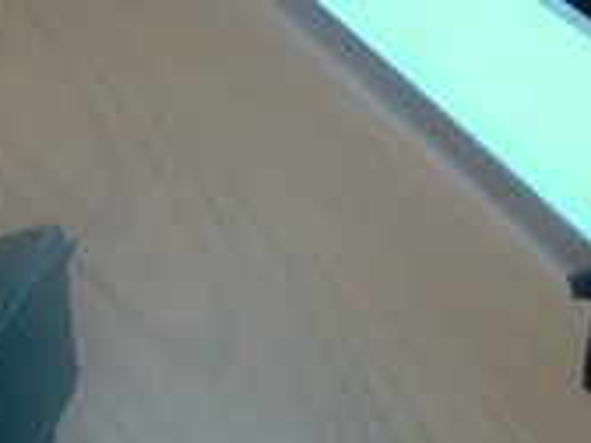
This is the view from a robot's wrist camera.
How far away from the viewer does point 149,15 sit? 29.6 cm
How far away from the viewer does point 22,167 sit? 21.0 cm
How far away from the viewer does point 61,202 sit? 20.4 cm
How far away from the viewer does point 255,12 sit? 32.8 cm
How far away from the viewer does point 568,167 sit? 33.2 cm
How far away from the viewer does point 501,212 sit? 27.5 cm
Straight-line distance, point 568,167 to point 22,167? 22.8 cm
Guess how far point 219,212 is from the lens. 22.4 cm
